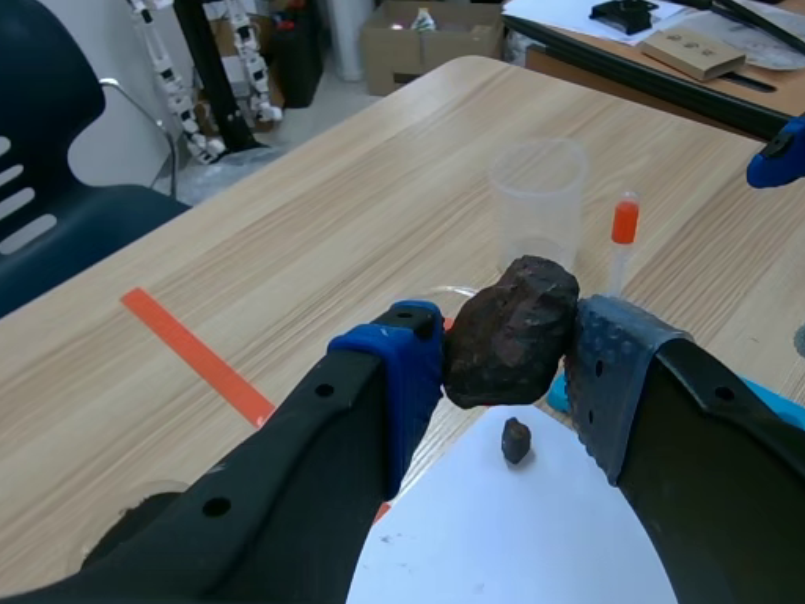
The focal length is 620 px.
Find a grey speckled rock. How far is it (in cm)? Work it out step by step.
Location: (510, 337)
Edge pixels: (474, 406), (547, 260)
Span in pixels = √((547 - 474)² + (406 - 260)²) = 163 px
Actual span ≈ 4.0 cm
Distance = focal length · actual span / span in pixels = 620 · 4.0 / 163 = 15.2 cm
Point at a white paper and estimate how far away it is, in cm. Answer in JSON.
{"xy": [562, 2], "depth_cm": 88.8}
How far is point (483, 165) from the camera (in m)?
0.630
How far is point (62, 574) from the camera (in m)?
0.368
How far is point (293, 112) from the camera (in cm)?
218.9
